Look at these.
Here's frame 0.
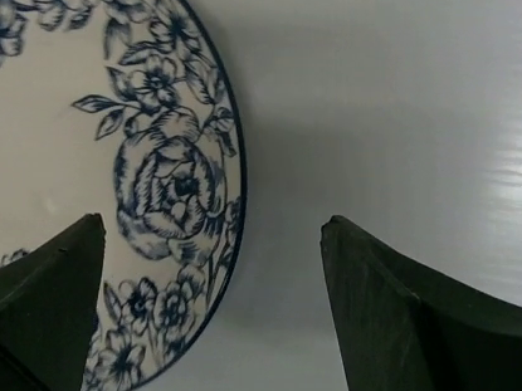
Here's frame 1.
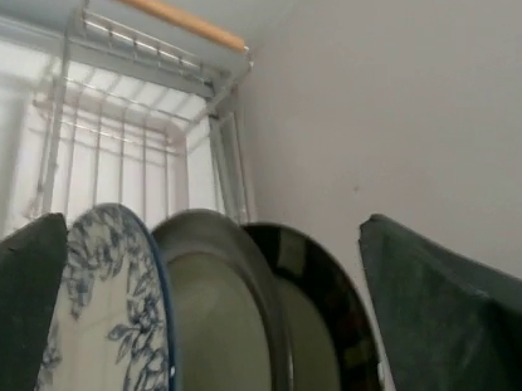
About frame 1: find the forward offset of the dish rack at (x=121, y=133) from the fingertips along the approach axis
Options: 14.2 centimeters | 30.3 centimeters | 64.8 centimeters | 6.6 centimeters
30.3 centimeters
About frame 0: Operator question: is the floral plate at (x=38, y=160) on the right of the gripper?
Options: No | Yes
No
